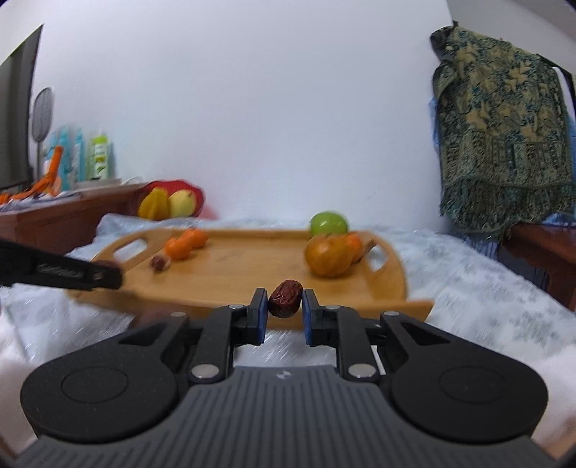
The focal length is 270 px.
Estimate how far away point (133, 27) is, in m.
0.717
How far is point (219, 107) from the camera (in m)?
0.762
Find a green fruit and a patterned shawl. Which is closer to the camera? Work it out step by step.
Green fruit: at (327, 221), depth ≈ 36.7 cm
Patterned shawl: at (500, 117), depth ≈ 55.4 cm
Depths: 36.7 < 55.4
Closer: green fruit
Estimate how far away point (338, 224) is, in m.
0.364
